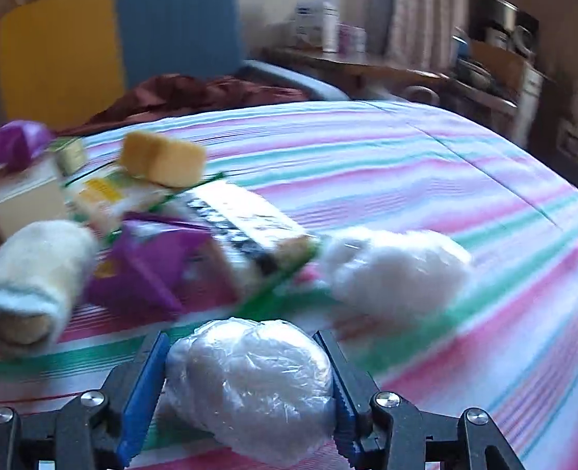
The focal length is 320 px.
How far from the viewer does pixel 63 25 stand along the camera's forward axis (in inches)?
23.10

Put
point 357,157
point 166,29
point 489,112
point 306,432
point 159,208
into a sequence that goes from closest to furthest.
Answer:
1. point 306,432
2. point 159,208
3. point 357,157
4. point 166,29
5. point 489,112

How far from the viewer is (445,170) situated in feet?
1.032

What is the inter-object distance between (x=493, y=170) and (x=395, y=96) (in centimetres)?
74.6

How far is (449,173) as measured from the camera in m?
0.312

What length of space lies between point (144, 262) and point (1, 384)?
0.098m

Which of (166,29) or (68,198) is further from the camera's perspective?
(166,29)

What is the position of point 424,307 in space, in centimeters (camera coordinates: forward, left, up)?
(13.4, -6.3, -3.2)

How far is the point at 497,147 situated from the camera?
0.434m

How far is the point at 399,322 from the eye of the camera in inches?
5.82

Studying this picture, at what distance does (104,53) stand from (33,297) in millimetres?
888

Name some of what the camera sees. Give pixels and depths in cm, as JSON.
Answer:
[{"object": "yellow sponge", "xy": [162, 159], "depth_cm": 21.2}, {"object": "white fluffy ball", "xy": [396, 274], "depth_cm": 13.1}, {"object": "purple packet", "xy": [146, 268], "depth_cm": 13.3}, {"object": "rolled white towel", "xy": [32, 289], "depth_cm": 9.9}, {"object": "cream box", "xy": [27, 201], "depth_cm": 14.8}, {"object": "purple wrapper", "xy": [16, 141], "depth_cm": 15.8}]

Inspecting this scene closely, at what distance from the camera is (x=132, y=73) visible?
29.33 inches

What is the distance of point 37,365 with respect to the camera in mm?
105

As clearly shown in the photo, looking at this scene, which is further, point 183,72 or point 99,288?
point 183,72

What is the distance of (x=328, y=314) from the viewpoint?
151 millimetres

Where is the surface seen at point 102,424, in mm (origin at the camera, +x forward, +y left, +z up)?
(58, 44, -47)

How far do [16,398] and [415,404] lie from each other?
17.5cm
